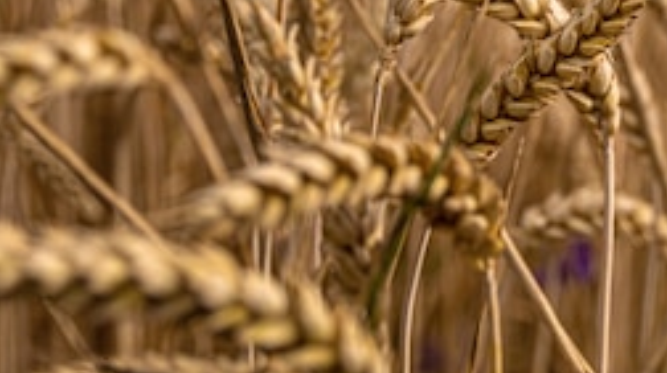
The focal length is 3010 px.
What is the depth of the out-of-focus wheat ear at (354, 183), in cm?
51.7
